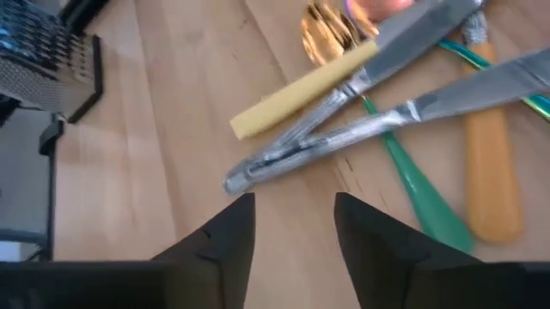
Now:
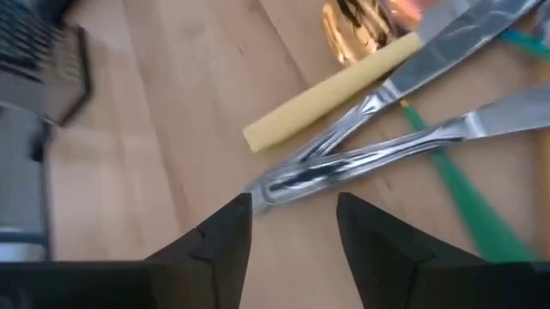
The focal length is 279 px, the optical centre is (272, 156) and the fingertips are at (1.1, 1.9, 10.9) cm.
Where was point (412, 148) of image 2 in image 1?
[366, 130]
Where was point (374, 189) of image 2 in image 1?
[336, 169]
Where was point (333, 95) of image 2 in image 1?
[308, 90]
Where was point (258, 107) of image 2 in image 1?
[245, 103]
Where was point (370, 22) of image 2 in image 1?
[337, 30]
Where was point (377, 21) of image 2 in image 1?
[343, 28]
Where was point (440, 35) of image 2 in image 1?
[392, 41]
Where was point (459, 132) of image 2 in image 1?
[407, 117]
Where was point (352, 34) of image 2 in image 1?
[324, 42]
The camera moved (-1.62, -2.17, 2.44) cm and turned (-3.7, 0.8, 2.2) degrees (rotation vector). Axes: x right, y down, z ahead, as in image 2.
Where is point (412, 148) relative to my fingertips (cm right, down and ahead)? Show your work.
Same point in image 1: (366, 130)
Lens distortion: small
With the camera's turn undone = (366, 130) rotated by (3.7, -0.8, -2.2) degrees = (361, 108)
Shift in x = 361 - 412 = -51 px
Pixels from centre = 361 - 272 = 89 px
Depth = (focal length * move right - pixels from centre * move ahead) / shift = (279 * (-1.62) - 89 * 2.44) / (-51) = (-451.98 - 217.16) / (-51) = -669.14 / (-51) = 13.1 cm
Right of the camera = (x - centre x) * depth / focal length = (412 - 272) * 13.1 / 279 = 6.6 cm
Down from the camera = (y - centre y) * depth / focal length = (148 - 156) * 13.1 / 279 = -0.4 cm
From the fingertips = (right, down, depth) - fingertips = (6.6, -0.4, 13.1) - (1.1, 1.9, 10.9) = (5.5, -2.3, 2.2) cm
Between the fingers? no
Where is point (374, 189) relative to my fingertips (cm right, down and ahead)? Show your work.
Same point in image 1: (336, 169)
Lens distortion: small
With the camera's turn undone = (336, 169) rotated by (3.7, -0.8, -2.2) degrees = (332, 149)
Shift in x = 332 - 374 = -42 px
Pixels from centre = 332 - 272 = 60 px
Depth = (focal length * move right - pixels from centre * move ahead) / shift = (279 * (-1.62) - 60 * 2.44) / (-42) = (-451.98 - 146.4) / (-42) = -598.38 / (-42) = 14.2 cm
Right of the camera = (x - centre x) * depth / focal length = (374 - 272) * 14.2 / 279 = 5.2 cm
Down from the camera = (y - centre y) * depth / focal length = (189 - 156) * 14.2 / 279 = 1.7 cm
From the fingertips = (right, down, depth) - fingertips = (5.2, 1.7, 14.2) - (1.1, 1.9, 10.9) = (4.1, -0.2, 3.3) cm
Between the fingers? no
